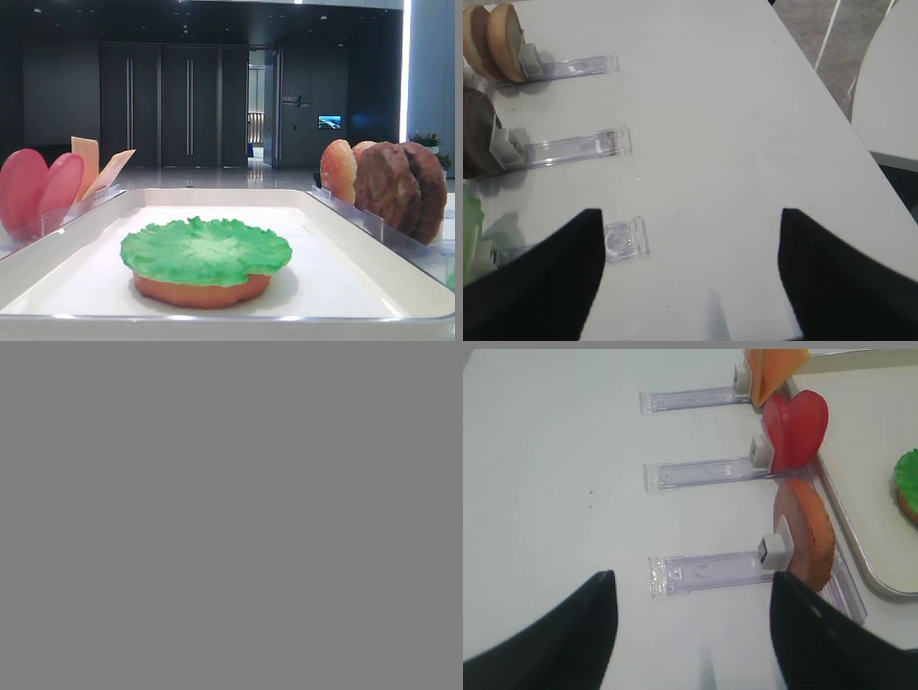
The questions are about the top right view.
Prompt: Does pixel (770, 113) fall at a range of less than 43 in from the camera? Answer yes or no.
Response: Yes

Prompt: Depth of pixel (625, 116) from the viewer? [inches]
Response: About 17.2 in

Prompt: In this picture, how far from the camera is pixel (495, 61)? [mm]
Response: About 415 mm

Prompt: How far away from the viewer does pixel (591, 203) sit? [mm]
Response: About 361 mm

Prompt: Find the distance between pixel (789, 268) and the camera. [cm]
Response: About 11.0 cm

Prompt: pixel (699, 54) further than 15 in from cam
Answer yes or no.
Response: Yes

